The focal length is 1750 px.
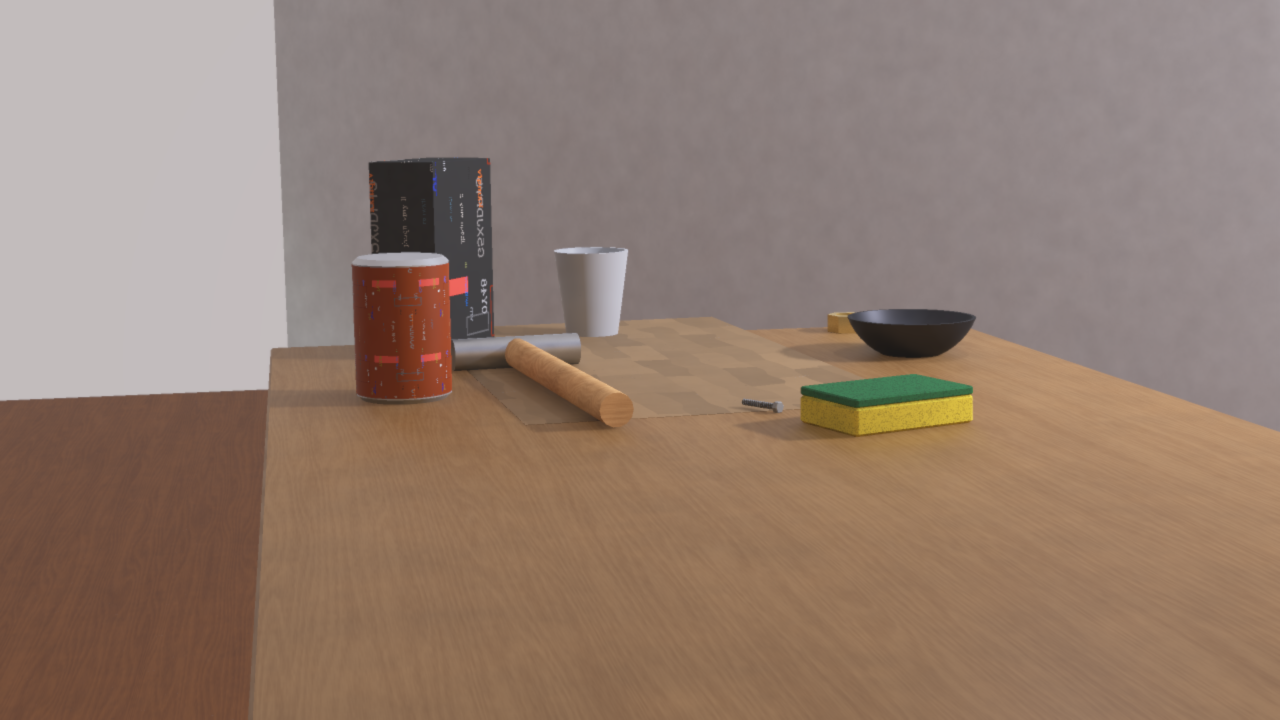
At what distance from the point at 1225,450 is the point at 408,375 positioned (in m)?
0.59

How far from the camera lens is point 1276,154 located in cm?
360.2

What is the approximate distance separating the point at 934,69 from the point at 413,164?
2868mm

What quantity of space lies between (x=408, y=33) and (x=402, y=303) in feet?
14.93

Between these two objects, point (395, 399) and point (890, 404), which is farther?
point (395, 399)

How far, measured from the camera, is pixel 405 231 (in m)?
1.55

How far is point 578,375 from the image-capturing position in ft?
4.27

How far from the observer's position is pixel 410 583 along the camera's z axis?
33.10 inches

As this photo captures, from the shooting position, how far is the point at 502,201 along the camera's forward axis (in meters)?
5.46

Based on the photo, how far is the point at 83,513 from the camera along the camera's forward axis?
4.13 meters

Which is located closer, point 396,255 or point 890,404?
point 890,404

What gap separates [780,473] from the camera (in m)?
1.08

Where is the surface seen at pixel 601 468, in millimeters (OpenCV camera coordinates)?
(-24, 68, 1096)

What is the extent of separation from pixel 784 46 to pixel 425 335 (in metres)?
3.35

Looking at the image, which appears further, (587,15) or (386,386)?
(587,15)

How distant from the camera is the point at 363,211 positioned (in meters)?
6.01

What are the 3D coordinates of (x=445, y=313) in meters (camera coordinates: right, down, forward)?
(-0.149, -0.036, 1.342)
